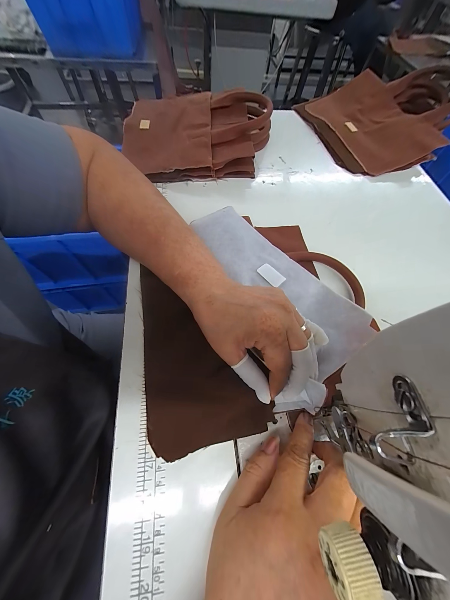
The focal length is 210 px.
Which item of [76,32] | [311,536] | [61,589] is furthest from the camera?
[76,32]

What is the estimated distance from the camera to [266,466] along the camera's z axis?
0.166 meters

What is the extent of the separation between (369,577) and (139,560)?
0.569 ft

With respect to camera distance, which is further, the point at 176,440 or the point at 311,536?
the point at 176,440

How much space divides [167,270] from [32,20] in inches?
56.00

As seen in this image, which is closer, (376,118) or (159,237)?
(159,237)

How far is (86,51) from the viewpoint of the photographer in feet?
2.640

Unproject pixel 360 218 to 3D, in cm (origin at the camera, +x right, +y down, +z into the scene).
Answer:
(25.8, -15.6, 39.3)

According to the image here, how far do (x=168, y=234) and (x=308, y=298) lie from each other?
168mm

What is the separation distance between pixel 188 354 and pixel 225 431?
0.256 feet

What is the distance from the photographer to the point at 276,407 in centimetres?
20.2

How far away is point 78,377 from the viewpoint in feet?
0.759

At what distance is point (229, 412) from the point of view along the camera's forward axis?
0.633 feet

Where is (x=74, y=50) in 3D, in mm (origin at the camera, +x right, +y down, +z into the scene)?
(-608, -1007, 834)

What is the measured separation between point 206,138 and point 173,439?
412mm

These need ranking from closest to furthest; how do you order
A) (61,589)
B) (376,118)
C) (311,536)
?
(311,536) → (61,589) → (376,118)

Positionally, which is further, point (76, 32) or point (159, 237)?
point (76, 32)

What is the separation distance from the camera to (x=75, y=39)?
809 millimetres

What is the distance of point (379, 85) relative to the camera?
0.419 m

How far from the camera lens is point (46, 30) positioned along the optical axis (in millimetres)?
823

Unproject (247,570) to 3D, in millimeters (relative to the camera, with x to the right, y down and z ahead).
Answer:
(14, 161, 123)

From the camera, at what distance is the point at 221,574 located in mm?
127

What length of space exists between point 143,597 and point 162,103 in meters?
0.646
